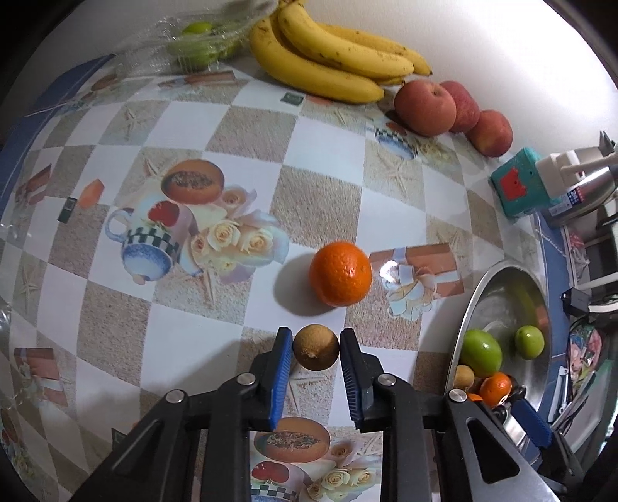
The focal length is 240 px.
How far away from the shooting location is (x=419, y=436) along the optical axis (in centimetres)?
4.7

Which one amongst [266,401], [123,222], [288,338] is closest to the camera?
[266,401]

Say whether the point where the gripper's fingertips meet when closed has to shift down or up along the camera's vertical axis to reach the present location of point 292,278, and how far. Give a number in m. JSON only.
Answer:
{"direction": "up", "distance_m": 0.031}

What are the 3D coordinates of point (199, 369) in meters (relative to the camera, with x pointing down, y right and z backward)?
(0.063, -0.073, -0.132)

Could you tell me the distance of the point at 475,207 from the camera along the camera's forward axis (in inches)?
8.80

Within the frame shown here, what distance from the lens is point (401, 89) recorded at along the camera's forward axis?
7.75 inches

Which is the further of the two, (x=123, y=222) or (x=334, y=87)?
(x=334, y=87)

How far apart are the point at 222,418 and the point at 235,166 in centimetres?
16.9

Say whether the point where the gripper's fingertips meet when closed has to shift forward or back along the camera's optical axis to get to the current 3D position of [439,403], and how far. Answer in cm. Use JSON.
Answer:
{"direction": "back", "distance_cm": 6.5}

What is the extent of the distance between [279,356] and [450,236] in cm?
19.6

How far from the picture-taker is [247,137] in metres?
0.171

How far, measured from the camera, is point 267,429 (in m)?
0.063

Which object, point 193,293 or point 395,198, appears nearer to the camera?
point 193,293

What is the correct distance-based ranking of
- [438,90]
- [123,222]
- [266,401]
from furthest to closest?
[438,90] → [123,222] → [266,401]

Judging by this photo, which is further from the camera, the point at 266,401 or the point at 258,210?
the point at 258,210

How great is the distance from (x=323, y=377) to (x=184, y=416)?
0.108 m

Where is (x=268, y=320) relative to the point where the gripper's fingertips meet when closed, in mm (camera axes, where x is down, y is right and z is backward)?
(-3, -29, -19)

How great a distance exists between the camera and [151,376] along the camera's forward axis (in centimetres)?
12.1

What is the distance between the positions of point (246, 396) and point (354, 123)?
24.1cm

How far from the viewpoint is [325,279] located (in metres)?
0.134

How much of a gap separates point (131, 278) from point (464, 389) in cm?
27.3

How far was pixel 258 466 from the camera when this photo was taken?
4.83 inches

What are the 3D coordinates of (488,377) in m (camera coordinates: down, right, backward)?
(0.095, 0.158, -0.155)

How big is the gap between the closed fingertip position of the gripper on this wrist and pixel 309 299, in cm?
3.3

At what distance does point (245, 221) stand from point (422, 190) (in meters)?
0.166

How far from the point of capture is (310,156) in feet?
0.591

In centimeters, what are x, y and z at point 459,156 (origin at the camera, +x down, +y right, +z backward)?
(-15.3, 19.4, -24.3)
